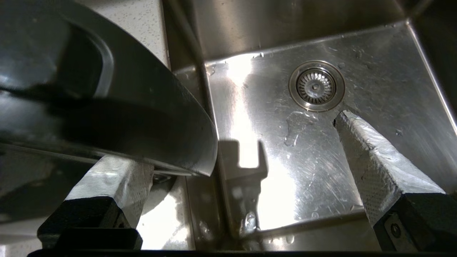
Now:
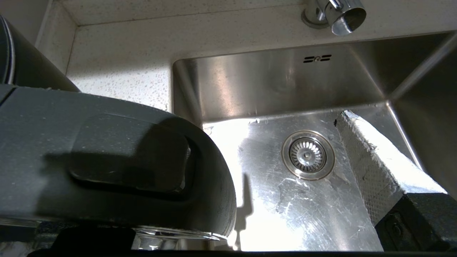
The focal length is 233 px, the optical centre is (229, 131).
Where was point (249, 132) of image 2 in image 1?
[253, 67]
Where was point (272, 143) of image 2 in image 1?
[279, 77]
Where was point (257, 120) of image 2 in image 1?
[262, 53]
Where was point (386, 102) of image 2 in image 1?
[406, 20]
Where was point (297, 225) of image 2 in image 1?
[306, 156]
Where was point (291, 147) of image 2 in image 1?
[298, 80]
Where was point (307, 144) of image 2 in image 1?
[316, 75]
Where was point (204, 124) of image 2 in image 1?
[206, 63]
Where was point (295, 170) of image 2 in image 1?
[303, 103]
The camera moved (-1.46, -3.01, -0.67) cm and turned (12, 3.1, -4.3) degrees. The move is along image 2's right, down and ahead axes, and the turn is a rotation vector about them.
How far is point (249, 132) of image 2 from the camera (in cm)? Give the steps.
Match in image 1: (253, 67)
Lens distortion: small
Corrected for the turn = (253, 67) rotated by (-12, -3.1, 4.3) degrees = (242, 119)
Parallax in y = 119 - 132 = -13 px
Pixels from centre = 119 - 131 = -12 px
Depth = (focal length * move down - pixels from centre * move ahead) / parallax = (233 * (-3.01) - (-12) * (-0.67)) / (-13) = (-701.33 - 8.04) / (-13) = -709.37 / (-13) = 54.6 cm
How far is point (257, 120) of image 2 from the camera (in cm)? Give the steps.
Match in image 1: (262, 53)
Lens distortion: small
Corrected for the turn = (262, 53) rotated by (-12, -3.1, 4.3) degrees = (252, 107)
Parallax in y = 107 - 120 = -13 px
Pixels from centre = 107 - 131 = -24 px
Depth = (focal length * move down - pixels from centre * move ahead) / parallax = (233 * (-3.01) - (-24) * (-0.67)) / (-13) = (-701.33 - 16.08) / (-13) = -717.41 / (-13) = 55.2 cm
